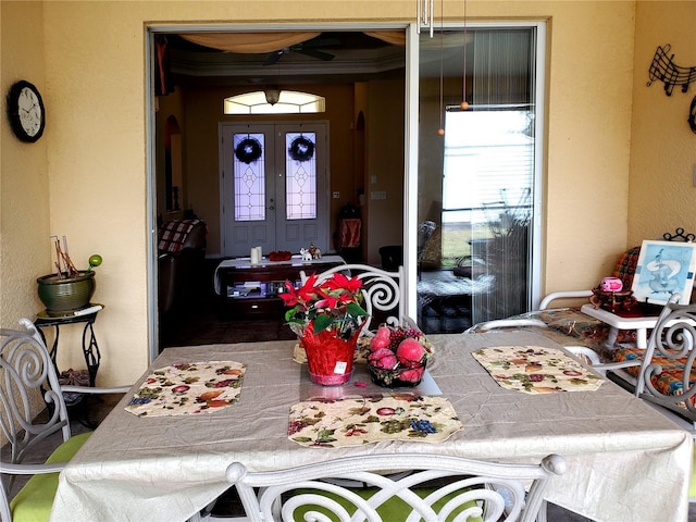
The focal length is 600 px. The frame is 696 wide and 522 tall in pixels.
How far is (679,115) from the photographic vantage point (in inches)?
133

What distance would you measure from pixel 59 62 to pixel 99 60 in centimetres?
23

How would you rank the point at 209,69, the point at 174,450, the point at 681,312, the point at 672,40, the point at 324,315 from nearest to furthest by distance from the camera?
the point at 174,450, the point at 324,315, the point at 681,312, the point at 672,40, the point at 209,69

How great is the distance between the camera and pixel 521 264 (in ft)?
13.1

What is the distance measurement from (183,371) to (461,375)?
909 mm

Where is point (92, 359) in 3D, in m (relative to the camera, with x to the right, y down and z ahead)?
(-1.46, 0.56, 3.46)

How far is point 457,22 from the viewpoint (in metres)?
3.75

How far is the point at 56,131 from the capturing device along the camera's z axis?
11.9ft

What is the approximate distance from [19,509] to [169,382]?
1.68 feet

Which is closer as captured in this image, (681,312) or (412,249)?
(681,312)

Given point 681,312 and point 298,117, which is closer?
point 681,312

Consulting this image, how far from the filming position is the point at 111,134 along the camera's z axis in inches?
144

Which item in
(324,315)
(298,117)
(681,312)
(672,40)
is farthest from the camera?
(298,117)

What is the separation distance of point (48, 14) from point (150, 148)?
95 centimetres

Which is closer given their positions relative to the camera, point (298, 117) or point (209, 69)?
point (209, 69)

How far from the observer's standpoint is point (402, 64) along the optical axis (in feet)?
25.6

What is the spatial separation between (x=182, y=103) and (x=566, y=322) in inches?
314

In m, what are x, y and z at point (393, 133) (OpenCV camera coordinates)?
(0.64, -1.82, 8.60)

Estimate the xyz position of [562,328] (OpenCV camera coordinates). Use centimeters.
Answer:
(119, 38, 335)

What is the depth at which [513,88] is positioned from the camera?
3.90 m

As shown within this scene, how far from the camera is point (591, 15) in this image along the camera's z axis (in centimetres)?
375

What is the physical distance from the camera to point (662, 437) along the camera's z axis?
4.71 ft

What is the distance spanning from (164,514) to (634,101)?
11.9 ft
